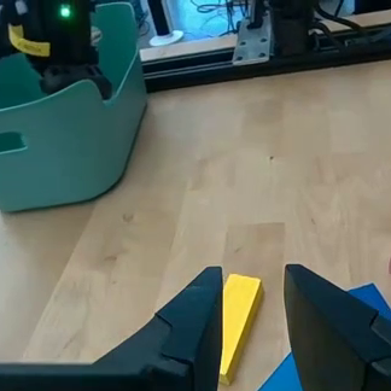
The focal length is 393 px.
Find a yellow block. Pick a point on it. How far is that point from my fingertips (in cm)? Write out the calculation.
Where the fingertips would meet: pixel (254, 289), depth ≈ 11.0 cm
Yellow block: pixel (237, 323), depth ≈ 25.1 cm
Forward = object depth - fingertip depth = 25.1 - 11.0 = 14.1 cm
Right of the fingertips ≈ 0.3 cm
Down from the fingertips ≈ 4.7 cm
Distance = √(forward² + right² + down²) = √(14.1² + 0.3² + 4.7²) = 14.9 cm
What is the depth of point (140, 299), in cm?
29.9
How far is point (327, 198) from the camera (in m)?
0.337
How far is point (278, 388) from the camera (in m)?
0.216
